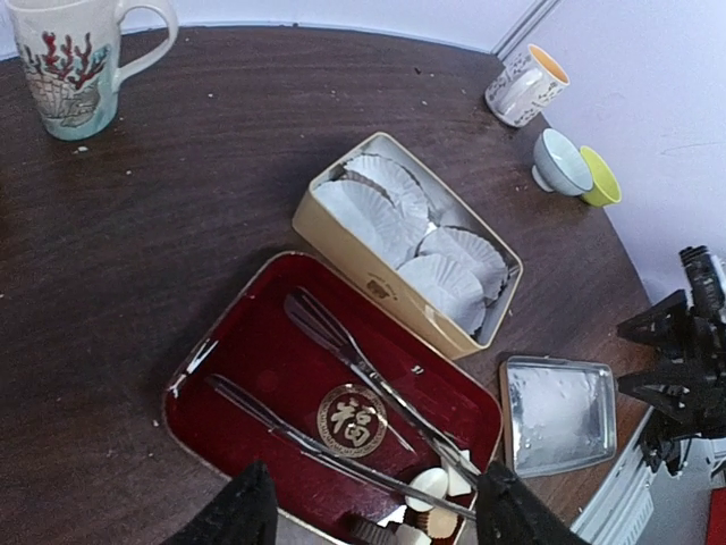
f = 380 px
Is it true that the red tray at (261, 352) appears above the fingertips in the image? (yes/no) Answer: yes
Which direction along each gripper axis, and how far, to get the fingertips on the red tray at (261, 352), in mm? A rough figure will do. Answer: 82 millimeters to the left, 66 millimeters down, 155 millimeters forward
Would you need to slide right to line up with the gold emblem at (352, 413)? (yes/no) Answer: no
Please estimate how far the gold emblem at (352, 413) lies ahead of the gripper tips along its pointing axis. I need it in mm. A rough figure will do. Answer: 145 millimeters
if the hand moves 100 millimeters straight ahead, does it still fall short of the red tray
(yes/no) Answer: yes
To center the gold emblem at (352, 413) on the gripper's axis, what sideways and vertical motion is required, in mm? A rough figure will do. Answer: 18 millimeters to the left, 113 millimeters down
